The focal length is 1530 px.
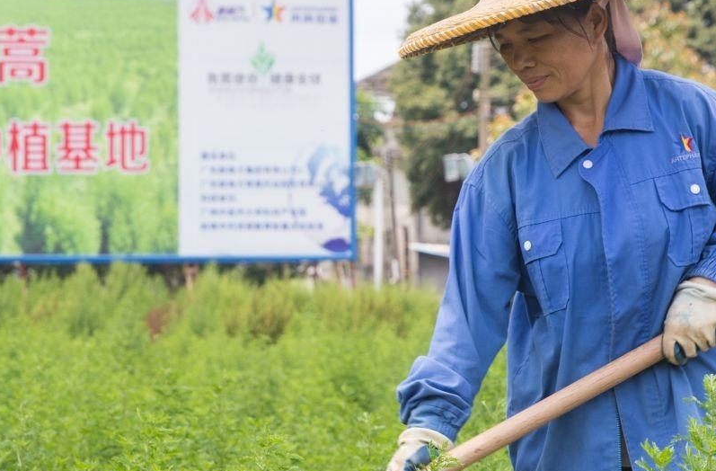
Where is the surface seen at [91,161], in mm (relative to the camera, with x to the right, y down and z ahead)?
(-3095, -857, 17711)

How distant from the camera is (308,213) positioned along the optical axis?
58.8 ft

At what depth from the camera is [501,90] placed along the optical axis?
36499 millimetres

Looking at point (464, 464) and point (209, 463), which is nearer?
point (464, 464)

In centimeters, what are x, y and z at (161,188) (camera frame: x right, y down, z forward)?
(-229, -55, 1779)

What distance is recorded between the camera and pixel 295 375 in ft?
28.4

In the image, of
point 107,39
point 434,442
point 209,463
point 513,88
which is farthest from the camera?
point 513,88

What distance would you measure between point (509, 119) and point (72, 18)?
11.2m

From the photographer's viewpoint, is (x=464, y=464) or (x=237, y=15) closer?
(x=464, y=464)

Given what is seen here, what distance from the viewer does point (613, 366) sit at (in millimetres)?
3628

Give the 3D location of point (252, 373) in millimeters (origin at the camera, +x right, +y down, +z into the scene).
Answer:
(-602, 789, 8696)

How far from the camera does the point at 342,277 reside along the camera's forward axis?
20.1 meters

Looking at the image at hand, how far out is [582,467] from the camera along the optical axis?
3.72 metres

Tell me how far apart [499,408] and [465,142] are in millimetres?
31781

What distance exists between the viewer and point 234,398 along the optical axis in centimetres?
760

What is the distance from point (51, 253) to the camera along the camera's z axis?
700 inches

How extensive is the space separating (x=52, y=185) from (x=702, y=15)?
18810 mm

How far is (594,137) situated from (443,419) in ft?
2.63

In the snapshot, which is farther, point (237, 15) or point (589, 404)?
point (237, 15)

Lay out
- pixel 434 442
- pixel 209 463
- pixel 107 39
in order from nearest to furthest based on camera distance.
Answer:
pixel 434 442, pixel 209 463, pixel 107 39

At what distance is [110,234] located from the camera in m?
17.8

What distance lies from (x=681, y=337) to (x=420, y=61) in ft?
117

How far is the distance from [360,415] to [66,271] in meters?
13.4
